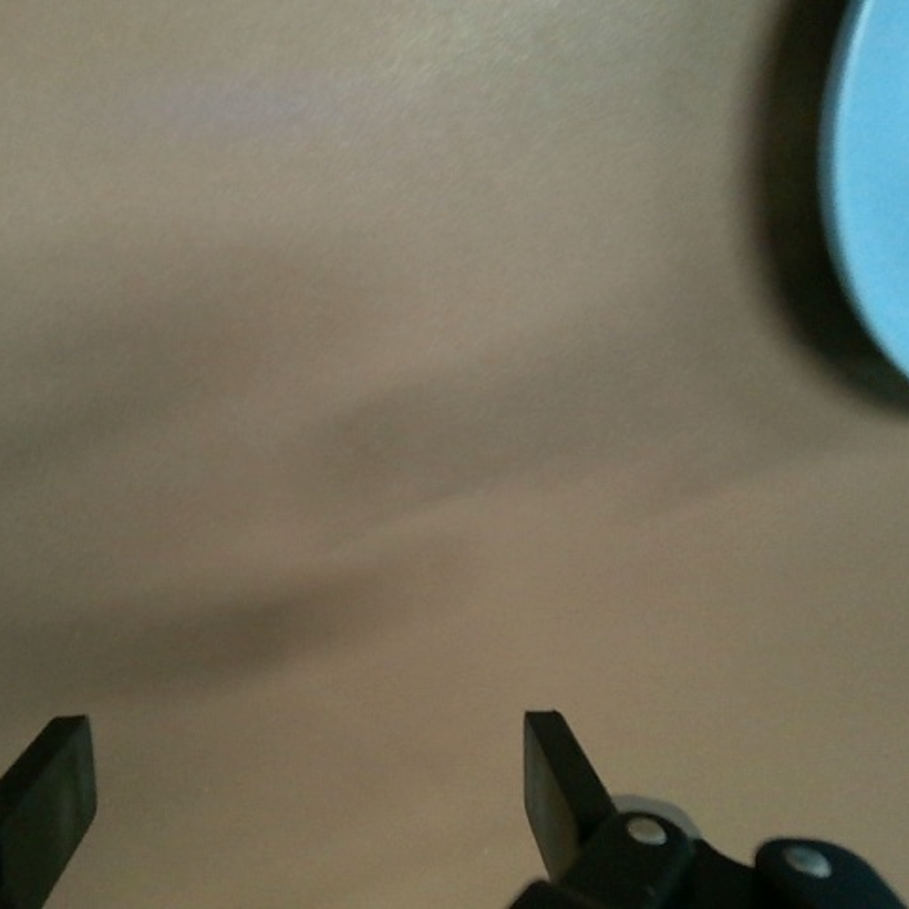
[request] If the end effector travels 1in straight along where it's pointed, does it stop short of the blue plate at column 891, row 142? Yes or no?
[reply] yes
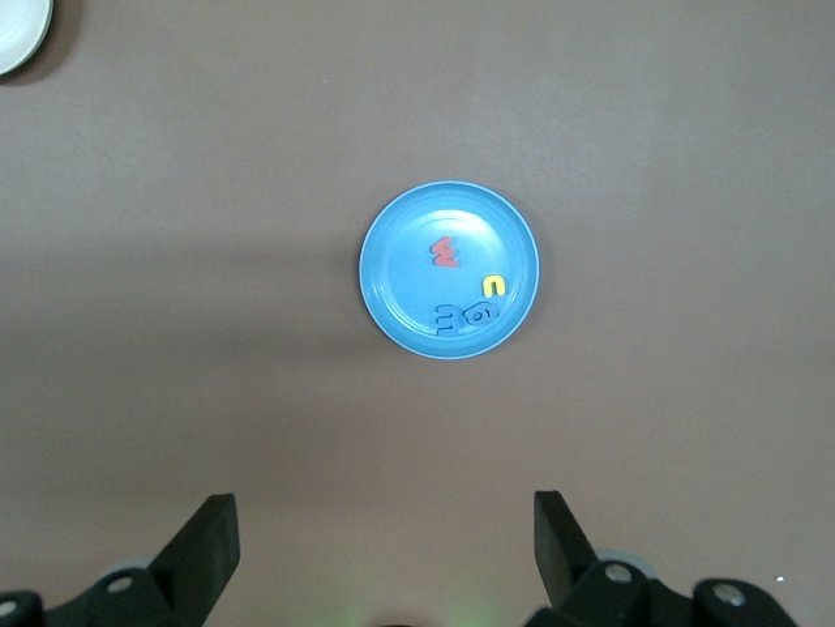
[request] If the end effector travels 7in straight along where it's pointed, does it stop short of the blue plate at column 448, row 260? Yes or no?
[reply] yes
